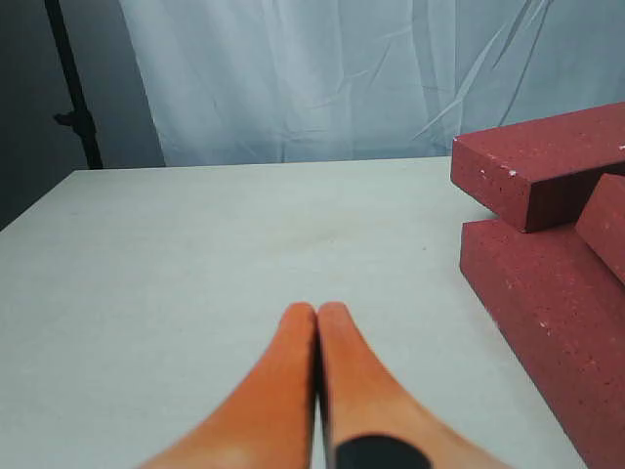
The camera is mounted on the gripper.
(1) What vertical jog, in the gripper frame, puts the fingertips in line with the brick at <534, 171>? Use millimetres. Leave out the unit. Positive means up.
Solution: -36
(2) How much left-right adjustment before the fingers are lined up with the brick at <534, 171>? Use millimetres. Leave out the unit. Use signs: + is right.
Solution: 181
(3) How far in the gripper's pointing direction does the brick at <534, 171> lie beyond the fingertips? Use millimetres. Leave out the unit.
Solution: 282
